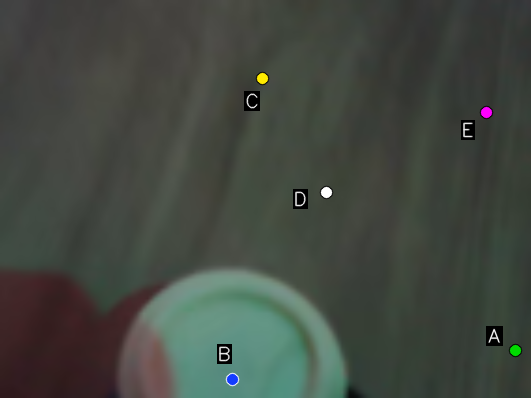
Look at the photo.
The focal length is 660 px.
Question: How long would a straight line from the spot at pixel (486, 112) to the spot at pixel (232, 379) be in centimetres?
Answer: 13 cm

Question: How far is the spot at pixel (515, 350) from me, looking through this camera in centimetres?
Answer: 16 cm

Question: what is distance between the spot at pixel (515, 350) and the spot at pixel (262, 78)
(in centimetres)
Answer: 9 cm

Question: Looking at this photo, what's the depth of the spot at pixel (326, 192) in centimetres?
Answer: 17 cm

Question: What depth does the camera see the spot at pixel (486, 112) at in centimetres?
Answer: 19 cm

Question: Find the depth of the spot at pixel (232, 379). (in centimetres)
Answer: 9 cm

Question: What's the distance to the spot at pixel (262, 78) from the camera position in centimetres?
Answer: 18 cm

